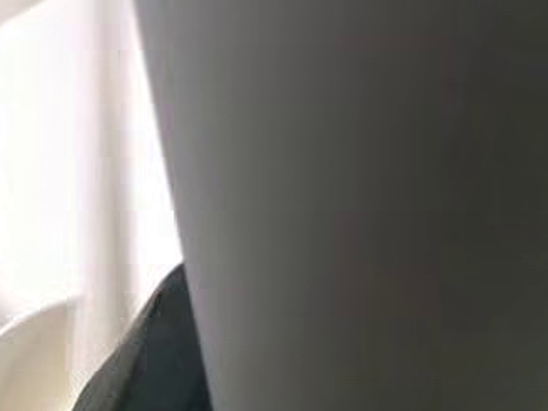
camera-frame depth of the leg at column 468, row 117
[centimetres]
4.5 centimetres
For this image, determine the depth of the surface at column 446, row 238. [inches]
2.0 inches
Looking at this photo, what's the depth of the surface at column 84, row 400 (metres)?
0.068 metres
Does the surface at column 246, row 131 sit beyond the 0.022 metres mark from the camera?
yes
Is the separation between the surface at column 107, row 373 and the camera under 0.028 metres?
no
